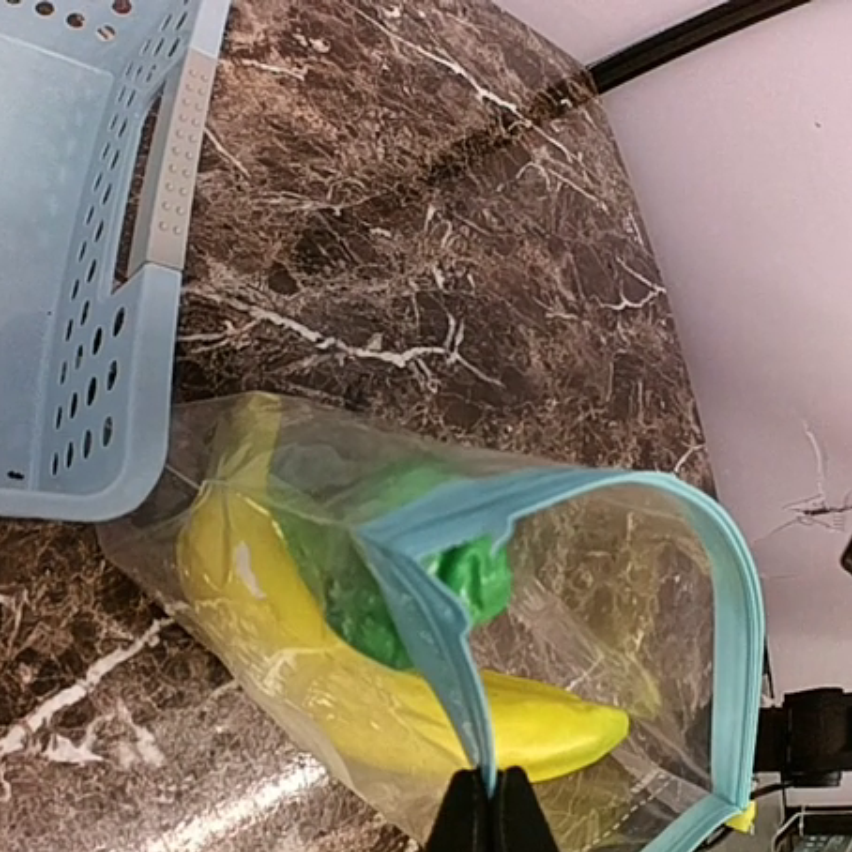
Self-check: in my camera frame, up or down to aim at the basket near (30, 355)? up
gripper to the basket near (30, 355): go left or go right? left
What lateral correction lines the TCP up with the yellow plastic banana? left by 0.024 m
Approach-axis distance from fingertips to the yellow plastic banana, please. 0.040 m
